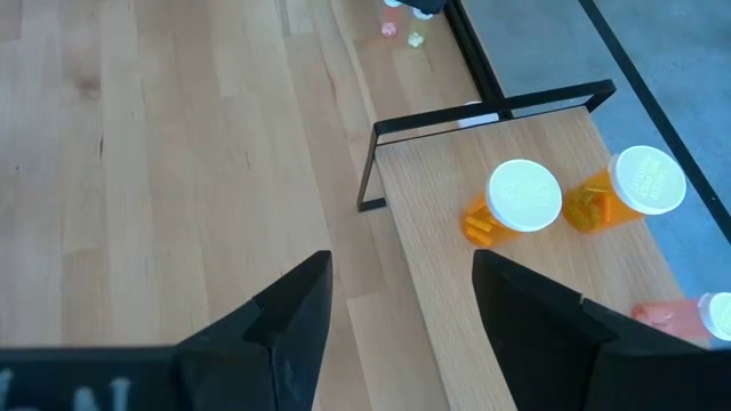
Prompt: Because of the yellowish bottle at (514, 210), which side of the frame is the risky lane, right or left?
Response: right

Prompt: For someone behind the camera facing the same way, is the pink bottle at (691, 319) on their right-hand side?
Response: yes

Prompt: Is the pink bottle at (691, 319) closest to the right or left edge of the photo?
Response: right

